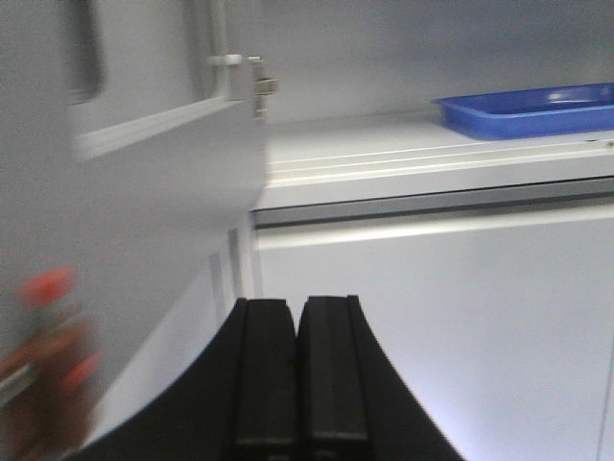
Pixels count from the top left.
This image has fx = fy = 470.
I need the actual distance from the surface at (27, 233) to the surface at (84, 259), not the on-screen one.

roughly 29 mm

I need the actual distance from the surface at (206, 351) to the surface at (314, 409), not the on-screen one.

roughly 25 mm

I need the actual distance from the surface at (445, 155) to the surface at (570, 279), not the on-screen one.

roughly 206 mm

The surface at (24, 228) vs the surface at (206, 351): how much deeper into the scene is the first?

roughly 41 mm

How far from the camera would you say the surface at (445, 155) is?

roughly 538 mm

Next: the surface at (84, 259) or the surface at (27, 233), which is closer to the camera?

the surface at (27, 233)

